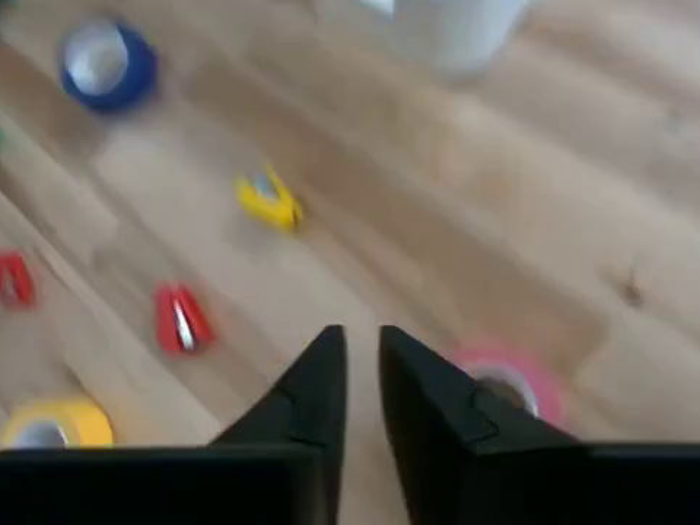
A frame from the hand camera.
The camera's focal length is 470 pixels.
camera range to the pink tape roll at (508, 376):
0.23 m
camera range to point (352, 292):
0.26 m
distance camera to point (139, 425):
0.27 m
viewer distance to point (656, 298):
0.23 m
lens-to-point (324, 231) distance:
0.27 m
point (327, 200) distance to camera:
0.27 m
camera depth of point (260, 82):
0.29 m
